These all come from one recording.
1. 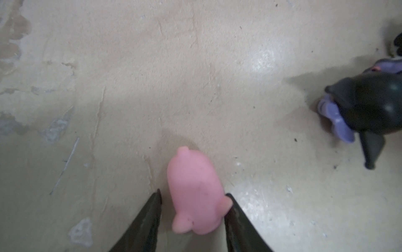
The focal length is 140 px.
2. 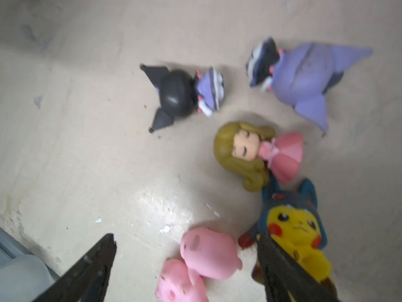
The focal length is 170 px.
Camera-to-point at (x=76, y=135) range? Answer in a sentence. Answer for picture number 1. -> The range from the camera to the point at (x=76, y=135) is 4 inches.
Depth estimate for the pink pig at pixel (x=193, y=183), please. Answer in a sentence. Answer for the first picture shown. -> The depth of the pink pig at pixel (x=193, y=183) is 3 inches.
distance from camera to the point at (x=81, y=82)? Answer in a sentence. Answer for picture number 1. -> The range from the camera to the point at (x=81, y=82) is 4 inches.
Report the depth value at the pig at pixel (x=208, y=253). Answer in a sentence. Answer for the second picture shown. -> The estimated depth of the pig at pixel (x=208, y=253) from the camera is 5 inches.
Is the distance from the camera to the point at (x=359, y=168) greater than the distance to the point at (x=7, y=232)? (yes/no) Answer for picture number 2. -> No
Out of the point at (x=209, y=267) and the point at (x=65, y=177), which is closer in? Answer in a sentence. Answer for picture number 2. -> In the comparison between the point at (x=209, y=267) and the point at (x=65, y=177), the closer to the camera is the point at (x=209, y=267).
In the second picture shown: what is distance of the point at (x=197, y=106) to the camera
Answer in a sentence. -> From where the picture was taken, the point at (x=197, y=106) is about 5 inches away.
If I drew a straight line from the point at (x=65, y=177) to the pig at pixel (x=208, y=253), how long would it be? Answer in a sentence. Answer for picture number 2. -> In the real scene, the point at (x=65, y=177) and the pig at pixel (x=208, y=253) are separated by 7 inches, point to point.
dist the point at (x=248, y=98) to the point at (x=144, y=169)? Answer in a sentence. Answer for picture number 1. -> Taking depth into account, the point at (x=248, y=98) and the point at (x=144, y=169) are 4 inches apart.
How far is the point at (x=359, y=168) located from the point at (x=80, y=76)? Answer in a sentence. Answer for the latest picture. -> In the real scene, the point at (x=359, y=168) and the point at (x=80, y=76) are separated by 11 inches, point to point.
